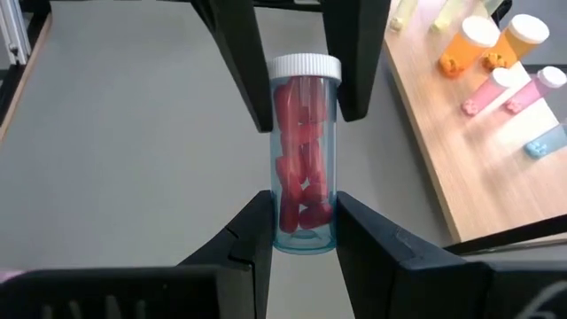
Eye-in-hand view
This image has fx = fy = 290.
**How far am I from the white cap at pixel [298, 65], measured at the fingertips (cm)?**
Close to 5.1 cm.

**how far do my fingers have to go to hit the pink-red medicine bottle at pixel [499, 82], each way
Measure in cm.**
Shift 22.8 cm to the right, 2.2 cm up and 22.9 cm forward.

